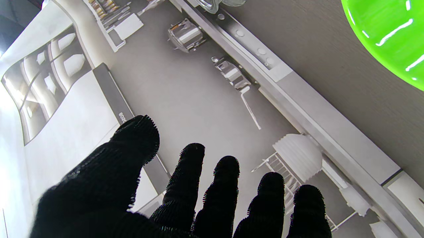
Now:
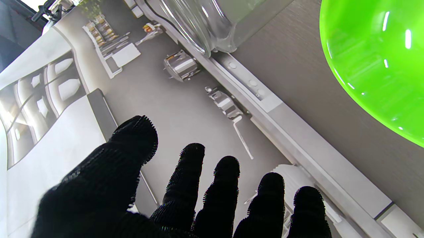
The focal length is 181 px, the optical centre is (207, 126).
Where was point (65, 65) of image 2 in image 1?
[68, 41]
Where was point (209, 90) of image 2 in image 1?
[216, 60]
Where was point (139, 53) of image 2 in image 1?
[142, 24]
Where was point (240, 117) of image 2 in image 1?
[248, 87]
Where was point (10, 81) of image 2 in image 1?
[14, 61]
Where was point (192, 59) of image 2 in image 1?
[197, 28]
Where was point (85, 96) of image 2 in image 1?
[91, 71]
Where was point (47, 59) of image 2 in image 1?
[49, 36]
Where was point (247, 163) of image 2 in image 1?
[255, 134]
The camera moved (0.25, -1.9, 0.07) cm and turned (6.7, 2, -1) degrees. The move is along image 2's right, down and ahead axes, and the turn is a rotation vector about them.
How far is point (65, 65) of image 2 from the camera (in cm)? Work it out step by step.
Same point in image 1: (68, 41)
Lens distortion: small
With the camera's turn undone = (68, 41) rotated by (-6.7, -2, 1) degrees = (66, 61)
Parallax in y = 61 - 65 = -4 px, too small to triangulate
Depth by eye ≈ 75.6 cm
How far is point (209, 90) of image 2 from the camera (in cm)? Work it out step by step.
Same point in image 1: (216, 60)
Lens distortion: small
With the camera's turn undone = (216, 60) rotated by (-6.7, -2, 1) degrees = (210, 83)
Parallax in y = 83 - 90 = -7 px, too small to triangulate
Depth by eye ≈ 56.8 cm
